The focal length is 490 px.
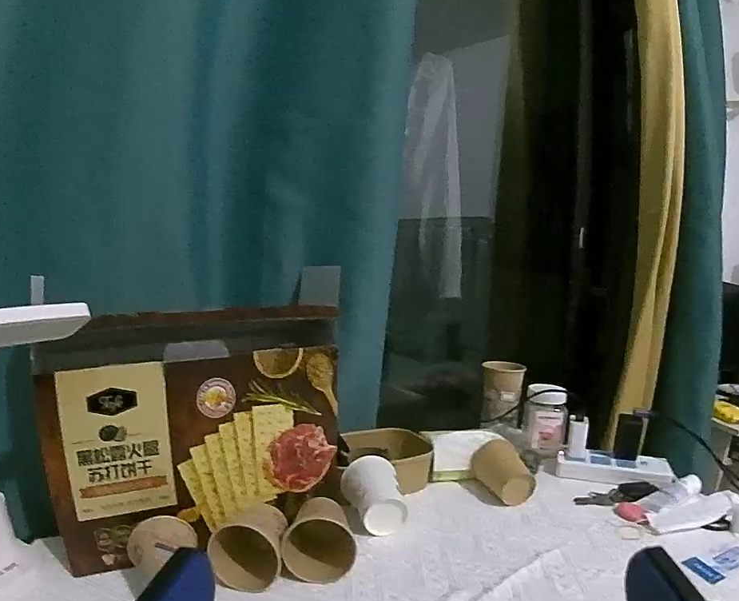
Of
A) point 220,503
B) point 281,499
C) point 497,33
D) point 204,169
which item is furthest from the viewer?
point 497,33

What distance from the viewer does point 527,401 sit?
2.560 feet

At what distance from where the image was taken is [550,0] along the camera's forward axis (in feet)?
4.264

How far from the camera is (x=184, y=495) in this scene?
459mm

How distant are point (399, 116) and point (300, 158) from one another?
0.453ft

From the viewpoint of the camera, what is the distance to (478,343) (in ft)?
4.869

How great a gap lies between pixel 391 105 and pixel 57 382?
50.1cm

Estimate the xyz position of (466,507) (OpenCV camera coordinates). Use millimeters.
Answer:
(127, 271, 597)

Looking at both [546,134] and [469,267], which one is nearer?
[546,134]

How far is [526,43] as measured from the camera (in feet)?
4.510

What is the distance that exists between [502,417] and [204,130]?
25.16 inches

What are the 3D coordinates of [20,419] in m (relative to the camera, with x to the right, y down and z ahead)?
(-0.421, 0.112, 0.467)

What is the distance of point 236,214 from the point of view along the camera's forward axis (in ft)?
2.039

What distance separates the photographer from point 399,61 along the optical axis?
0.600 metres

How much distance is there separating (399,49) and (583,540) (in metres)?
0.667

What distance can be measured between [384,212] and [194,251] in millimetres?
247

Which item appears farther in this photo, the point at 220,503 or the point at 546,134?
the point at 546,134

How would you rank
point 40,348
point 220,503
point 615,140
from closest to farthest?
1. point 40,348
2. point 220,503
3. point 615,140

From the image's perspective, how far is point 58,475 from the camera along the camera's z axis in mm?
388

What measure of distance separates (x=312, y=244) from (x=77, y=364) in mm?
336

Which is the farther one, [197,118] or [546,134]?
[546,134]

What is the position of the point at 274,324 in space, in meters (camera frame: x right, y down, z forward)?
(-0.100, 0.024, 0.513)

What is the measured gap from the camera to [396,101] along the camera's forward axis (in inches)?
24.15
